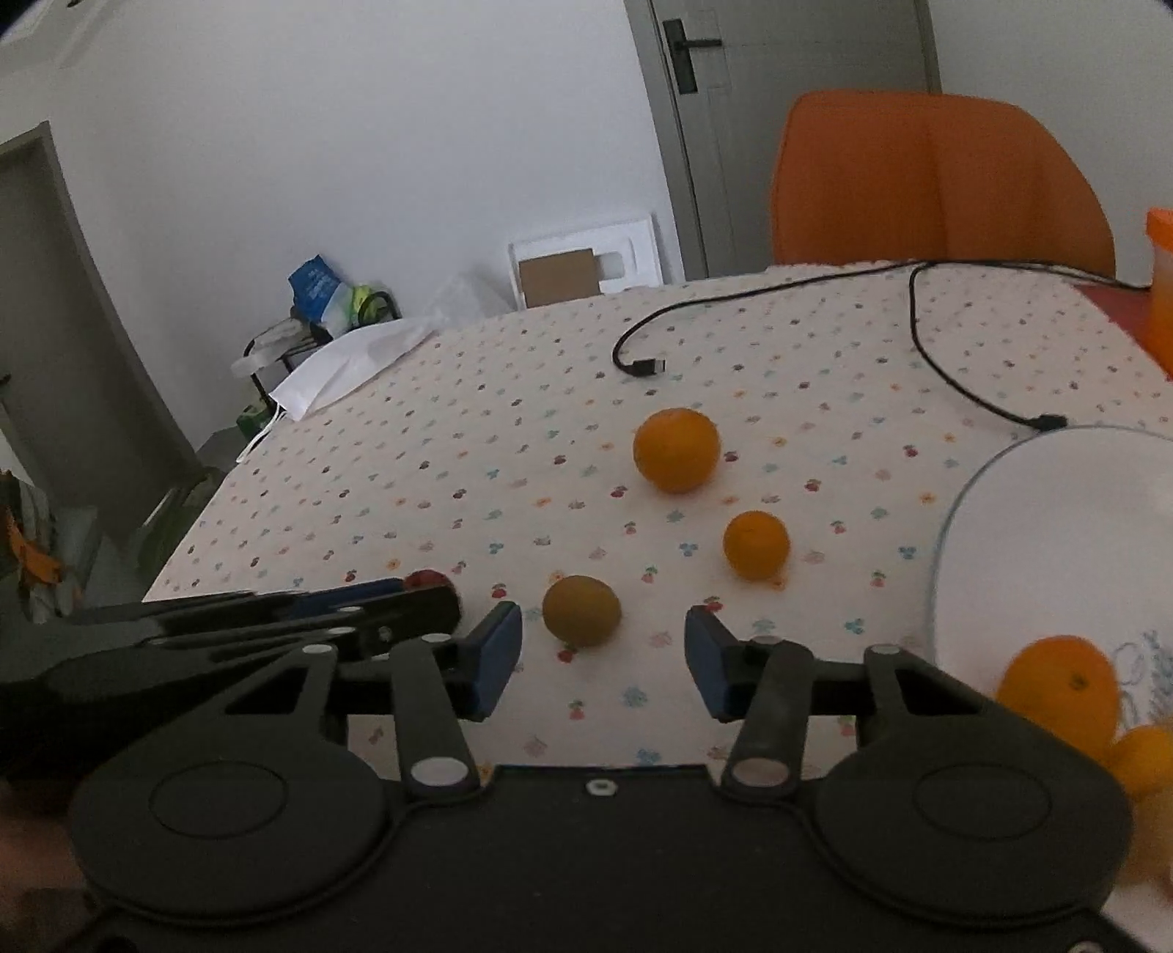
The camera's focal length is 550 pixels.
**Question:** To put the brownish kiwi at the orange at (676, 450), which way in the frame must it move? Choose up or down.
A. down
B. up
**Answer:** B.

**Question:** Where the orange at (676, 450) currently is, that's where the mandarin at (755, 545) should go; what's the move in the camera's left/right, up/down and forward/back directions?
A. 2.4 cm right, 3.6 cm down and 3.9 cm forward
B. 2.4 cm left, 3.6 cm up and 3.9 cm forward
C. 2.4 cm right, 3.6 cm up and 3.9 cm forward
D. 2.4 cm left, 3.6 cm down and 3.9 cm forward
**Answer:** B.

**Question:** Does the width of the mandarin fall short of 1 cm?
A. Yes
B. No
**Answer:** B.

